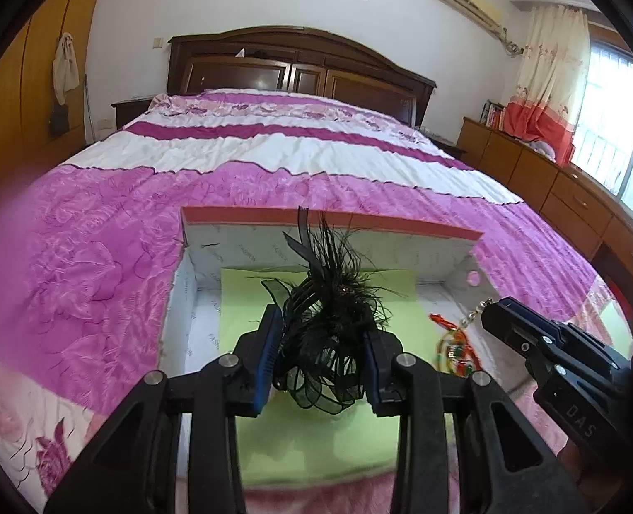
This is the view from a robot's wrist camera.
Out of pixel (495, 89) and pixel (226, 187), which one is the farther away?
Answer: The farther one is pixel (495, 89).
closer one? pixel (297, 410) / pixel (184, 180)
Answer: Closer: pixel (297, 410)
Pixel (321, 264) closer than 50 millimeters to the lens?
Answer: no
Say the depth of pixel (272, 277).
Answer: The camera is 212 millimeters from pixel (272, 277).
